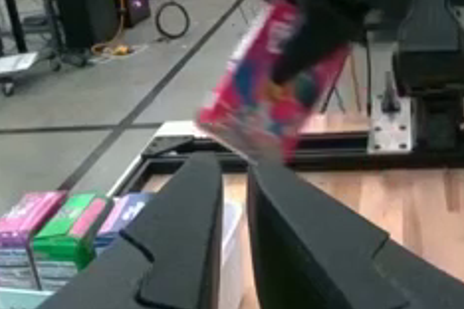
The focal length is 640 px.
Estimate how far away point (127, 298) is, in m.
0.061
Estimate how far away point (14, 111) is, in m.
3.210
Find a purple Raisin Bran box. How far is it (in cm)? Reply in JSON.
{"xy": [6, 240], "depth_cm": 48.7}
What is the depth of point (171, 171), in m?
0.751
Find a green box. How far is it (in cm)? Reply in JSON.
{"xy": [64, 238], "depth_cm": 47.6}
